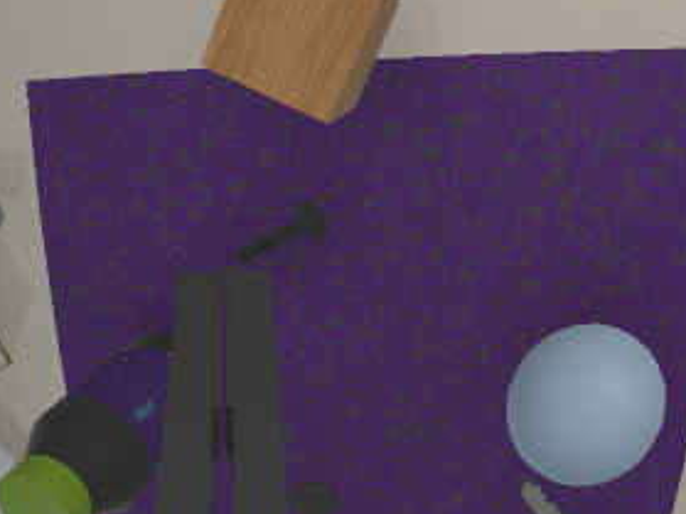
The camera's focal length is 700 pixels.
Ranking the bolt at <286, 232> and the ball at <586, 404> by depth, the farther comes out as the bolt.
Behind the block at <301, 28>, at a greater camera distance, sits the coin at <311, 502>, by 0.104 m.
In camera coordinates, the bottle at <92, 446> has a depth of 0.220 m.
From the viewpoint of this photo, the surface at <25, 141> is 0.282 m away.
The surface at <15, 131> sits 0.282 m from the camera.
The image puts the surface at <146, 55> at a depth of 0.259 m.
